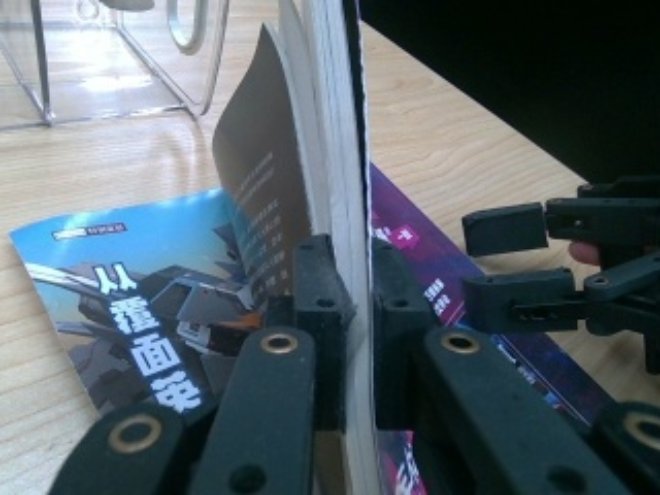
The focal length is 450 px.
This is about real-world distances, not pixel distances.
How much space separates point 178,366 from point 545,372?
0.517 feet

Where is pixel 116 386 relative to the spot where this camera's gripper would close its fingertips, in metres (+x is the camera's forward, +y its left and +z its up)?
(0.027, 0.070, -0.038)

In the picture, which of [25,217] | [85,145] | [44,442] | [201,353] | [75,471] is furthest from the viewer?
[85,145]

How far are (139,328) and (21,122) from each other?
0.462 ft

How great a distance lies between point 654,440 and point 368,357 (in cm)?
4.1

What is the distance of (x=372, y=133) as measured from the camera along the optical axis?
327 millimetres

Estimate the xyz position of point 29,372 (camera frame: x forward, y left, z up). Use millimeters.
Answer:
(140, 100, -41)

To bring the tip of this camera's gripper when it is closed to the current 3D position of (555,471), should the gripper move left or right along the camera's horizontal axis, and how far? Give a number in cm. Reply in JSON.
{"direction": "right", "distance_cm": 2.4}

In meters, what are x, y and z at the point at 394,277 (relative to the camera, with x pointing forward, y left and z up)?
(0.091, -0.013, -0.006)

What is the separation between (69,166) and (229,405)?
0.198 m

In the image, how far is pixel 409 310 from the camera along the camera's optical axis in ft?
0.259

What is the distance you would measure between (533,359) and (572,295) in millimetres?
47

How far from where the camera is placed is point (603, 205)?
0.220 metres

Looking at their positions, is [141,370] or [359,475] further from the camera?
[141,370]

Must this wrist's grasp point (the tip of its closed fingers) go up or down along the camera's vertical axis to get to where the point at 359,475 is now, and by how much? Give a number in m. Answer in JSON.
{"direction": "down", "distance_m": 0.034}

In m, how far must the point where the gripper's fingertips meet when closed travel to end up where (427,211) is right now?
0.180

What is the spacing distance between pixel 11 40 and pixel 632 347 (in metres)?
0.376

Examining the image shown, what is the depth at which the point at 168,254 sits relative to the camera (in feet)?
0.603

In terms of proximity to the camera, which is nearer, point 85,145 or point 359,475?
point 359,475

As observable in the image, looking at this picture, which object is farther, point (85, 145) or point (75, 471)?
point (85, 145)

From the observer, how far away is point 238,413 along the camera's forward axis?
2.20 inches

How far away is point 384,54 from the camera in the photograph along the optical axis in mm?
443

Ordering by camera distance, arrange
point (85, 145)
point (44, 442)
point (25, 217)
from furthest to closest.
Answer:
point (85, 145), point (25, 217), point (44, 442)

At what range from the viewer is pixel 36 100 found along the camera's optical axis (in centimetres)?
22.6

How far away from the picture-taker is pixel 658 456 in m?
0.054

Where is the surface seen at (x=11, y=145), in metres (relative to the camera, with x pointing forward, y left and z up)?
(0.204, 0.154, 0.049)

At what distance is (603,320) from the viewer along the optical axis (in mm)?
171
